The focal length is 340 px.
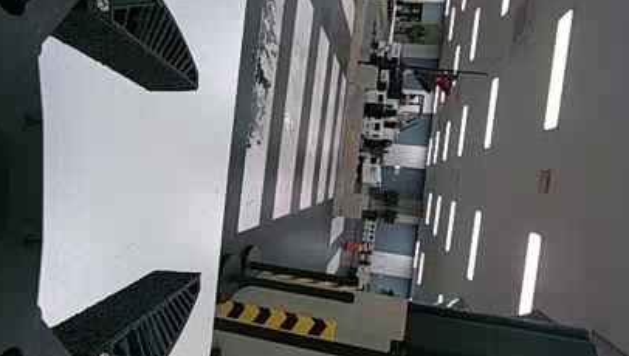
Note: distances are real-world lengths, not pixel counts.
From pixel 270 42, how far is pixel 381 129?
22.483ft

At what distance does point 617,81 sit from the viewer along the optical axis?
260.2 centimetres

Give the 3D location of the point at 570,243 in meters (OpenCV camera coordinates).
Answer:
(2.315, 0.596, 2.940)

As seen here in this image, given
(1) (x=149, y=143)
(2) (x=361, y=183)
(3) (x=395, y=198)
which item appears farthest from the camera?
(3) (x=395, y=198)

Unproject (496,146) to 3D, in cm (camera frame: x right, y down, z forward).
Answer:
(298.9, -52.2, 541.5)

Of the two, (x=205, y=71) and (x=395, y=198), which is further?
(x=395, y=198)

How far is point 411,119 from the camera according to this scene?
39.629ft

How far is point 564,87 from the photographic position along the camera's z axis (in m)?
3.42

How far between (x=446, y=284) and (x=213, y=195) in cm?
817.5

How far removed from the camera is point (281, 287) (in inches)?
86.92

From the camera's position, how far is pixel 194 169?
489 millimetres

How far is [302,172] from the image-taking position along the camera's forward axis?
3992 mm

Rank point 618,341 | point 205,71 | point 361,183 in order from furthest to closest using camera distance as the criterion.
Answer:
point 361,183, point 618,341, point 205,71

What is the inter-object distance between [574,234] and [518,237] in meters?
1.26

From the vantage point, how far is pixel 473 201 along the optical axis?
6.42 metres

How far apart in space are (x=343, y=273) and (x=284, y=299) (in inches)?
295.73

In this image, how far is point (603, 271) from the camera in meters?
2.46

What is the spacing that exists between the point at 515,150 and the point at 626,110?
2.17 meters

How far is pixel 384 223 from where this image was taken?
44.102 feet

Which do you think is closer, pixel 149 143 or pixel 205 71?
pixel 149 143

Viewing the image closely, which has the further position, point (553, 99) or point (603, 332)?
point (553, 99)

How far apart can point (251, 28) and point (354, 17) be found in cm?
445.1

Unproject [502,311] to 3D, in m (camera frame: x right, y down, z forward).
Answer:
(2.434, 1.736, 4.239)
